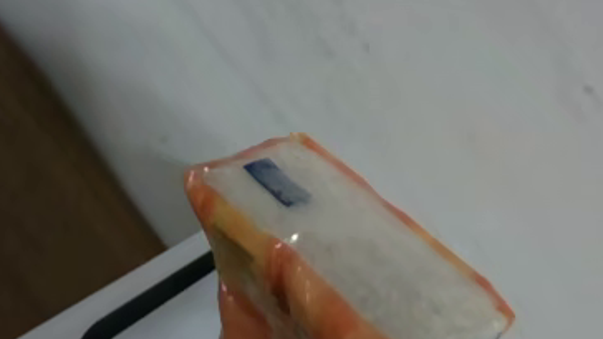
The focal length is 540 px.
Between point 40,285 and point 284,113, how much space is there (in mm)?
125

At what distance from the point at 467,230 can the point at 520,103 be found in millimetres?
58

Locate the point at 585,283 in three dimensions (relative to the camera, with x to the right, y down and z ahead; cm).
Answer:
(11.8, 4.7, 20.7)

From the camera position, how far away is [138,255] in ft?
0.899

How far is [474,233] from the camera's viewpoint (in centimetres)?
22.3

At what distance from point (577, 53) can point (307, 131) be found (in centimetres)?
11.6

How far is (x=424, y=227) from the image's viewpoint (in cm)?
23.2

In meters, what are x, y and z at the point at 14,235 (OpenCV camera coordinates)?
(-0.119, 0.028, 0.237)

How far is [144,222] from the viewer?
289 millimetres

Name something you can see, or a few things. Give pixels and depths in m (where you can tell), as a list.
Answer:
- white wall [587,118]: 0.193 m
- orange-white pack [335,310]

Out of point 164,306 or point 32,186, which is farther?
point 32,186

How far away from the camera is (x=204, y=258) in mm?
189

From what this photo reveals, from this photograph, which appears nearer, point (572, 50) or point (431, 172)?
point (572, 50)

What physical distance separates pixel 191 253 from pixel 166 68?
0.116 meters

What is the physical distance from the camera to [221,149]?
0.885 feet

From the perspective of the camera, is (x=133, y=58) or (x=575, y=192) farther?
(x=133, y=58)

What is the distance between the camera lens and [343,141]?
240 millimetres

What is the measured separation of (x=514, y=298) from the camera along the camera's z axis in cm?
22.2
